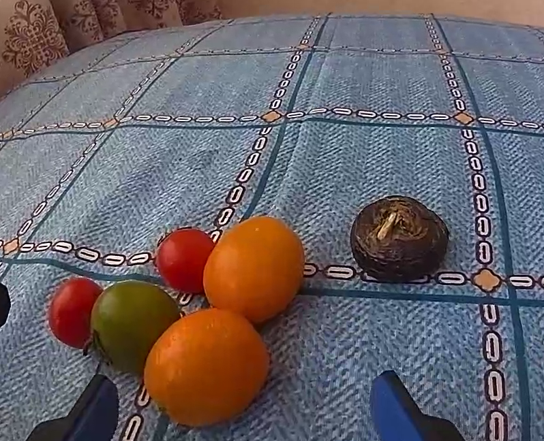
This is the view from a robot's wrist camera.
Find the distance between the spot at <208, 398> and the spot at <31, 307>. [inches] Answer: 4.5
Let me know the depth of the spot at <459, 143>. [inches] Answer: 9.0
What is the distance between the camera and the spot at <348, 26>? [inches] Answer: 16.3
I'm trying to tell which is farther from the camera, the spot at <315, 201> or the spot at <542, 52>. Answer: spot at <542, 52>
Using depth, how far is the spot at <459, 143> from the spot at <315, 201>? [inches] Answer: 3.9
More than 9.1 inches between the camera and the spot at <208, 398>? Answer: no
